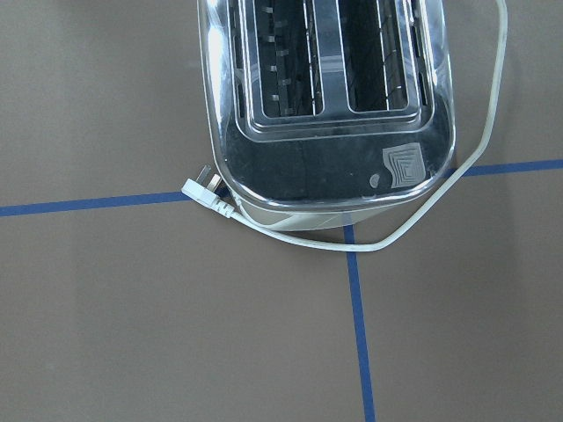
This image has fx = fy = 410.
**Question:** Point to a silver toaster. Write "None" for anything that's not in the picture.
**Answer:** (325,105)

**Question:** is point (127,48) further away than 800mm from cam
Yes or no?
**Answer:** no

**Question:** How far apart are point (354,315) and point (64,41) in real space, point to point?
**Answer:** I'd say 428mm.

